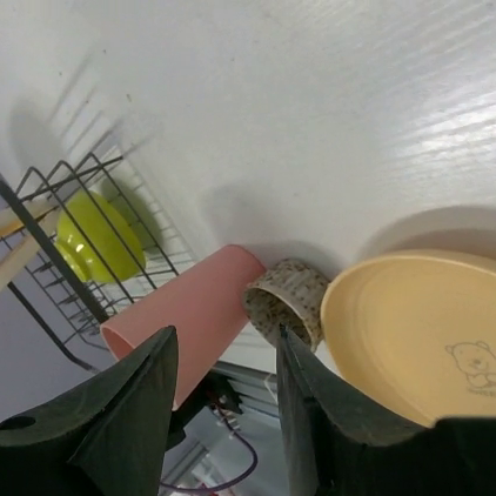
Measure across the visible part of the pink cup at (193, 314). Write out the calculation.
Real span ≈ 7.0 cm
Edges: (162, 287), (228, 345)
Span in pixels = √((228 - 162)² + (345 - 287)²) = 88 px
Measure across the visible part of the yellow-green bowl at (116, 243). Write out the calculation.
Real span ≈ 9.8 cm
Edges: (68, 203), (124, 280)
Span in pixels = √((124 - 68)² + (280 - 203)²) = 95 px
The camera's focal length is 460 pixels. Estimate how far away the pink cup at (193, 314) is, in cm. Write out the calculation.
Distance = focal length · real span / span in pixels = 460 · 7.0 / 88 = 36.6 cm
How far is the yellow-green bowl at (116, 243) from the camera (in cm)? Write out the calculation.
Distance = focal length · real span / span in pixels = 460 · 9.8 / 95 = 47.5 cm
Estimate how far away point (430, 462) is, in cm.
3.4
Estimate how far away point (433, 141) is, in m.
0.215
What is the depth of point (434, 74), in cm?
19.5
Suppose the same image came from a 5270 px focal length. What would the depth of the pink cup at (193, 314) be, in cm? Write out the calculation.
Distance = focal length · real span / span in pixels = 5270 · 7.0 / 88 = 419.2 cm
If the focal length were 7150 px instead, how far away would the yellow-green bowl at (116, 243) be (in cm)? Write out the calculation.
Distance = focal length · real span / span in pixels = 7150 · 9.8 / 95 = 737.6 cm
